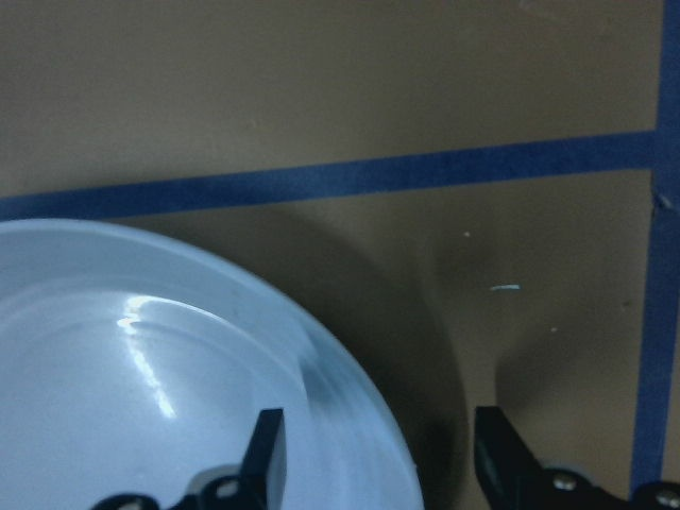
measured depth of the spot at pixel (319, 31) (cm):
13
which farther the spot at pixel (516, 449) or the spot at pixel (517, 410):
spot at pixel (517, 410)
the spot at pixel (275, 418) distance from the spot at pixel (290, 152) (cm):
8
the spot at pixel (11, 201) distance to camera (cm):
16
